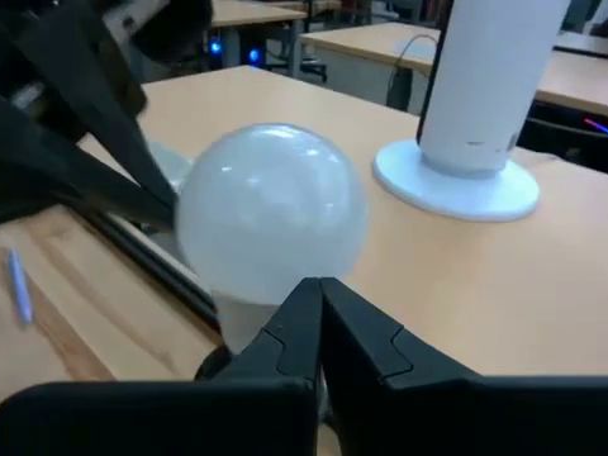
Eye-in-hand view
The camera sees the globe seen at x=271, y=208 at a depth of 139 millimetres.
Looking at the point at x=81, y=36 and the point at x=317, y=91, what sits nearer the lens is the point at x=81, y=36.
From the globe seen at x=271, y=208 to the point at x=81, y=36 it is 91 millimetres.
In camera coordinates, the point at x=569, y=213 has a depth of 716 millimetres.
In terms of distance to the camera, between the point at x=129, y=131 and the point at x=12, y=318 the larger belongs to the point at x=12, y=318.
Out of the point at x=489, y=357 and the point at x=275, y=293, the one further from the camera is the point at x=489, y=357.
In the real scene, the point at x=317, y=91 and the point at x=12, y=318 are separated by 971 millimetres, point to point.
